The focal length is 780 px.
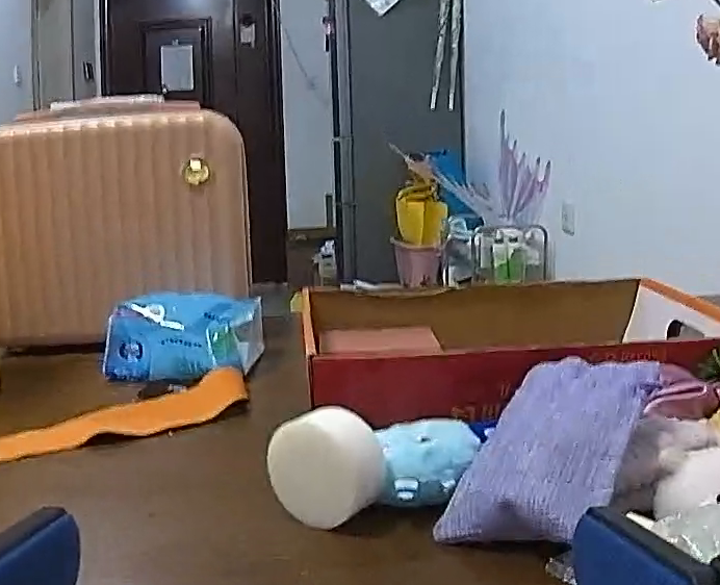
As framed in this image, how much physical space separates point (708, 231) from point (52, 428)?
1.314 meters

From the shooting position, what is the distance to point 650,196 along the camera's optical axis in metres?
1.683

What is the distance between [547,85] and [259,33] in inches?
117.92

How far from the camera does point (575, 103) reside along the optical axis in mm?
2086

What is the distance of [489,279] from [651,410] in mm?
1866

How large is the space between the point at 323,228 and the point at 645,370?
15.180 feet

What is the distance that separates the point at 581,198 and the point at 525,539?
1.872m

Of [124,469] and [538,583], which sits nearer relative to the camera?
[538,583]

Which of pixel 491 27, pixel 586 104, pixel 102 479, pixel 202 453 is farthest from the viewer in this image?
pixel 491 27

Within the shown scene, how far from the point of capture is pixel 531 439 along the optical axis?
0.387m

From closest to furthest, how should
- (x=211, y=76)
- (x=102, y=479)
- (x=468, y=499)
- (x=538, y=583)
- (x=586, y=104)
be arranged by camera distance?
(x=538, y=583)
(x=468, y=499)
(x=102, y=479)
(x=586, y=104)
(x=211, y=76)

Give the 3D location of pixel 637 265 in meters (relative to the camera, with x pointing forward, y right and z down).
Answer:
(1.779, 0.664, -0.067)

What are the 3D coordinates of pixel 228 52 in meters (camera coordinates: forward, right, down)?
(4.812, -0.840, -1.555)

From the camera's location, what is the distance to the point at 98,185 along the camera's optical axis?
0.722 m

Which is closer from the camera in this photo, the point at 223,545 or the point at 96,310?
the point at 223,545

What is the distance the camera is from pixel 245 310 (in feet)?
2.237

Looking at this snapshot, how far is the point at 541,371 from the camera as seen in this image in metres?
0.448

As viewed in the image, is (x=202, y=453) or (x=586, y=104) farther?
(x=586, y=104)

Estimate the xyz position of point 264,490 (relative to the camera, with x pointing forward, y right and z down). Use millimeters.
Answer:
(442, -55, 116)

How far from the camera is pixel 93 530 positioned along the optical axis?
38.8 centimetres

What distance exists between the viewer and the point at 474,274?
7.913 feet

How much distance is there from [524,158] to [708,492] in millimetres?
2308

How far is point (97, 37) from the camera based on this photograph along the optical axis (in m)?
4.629
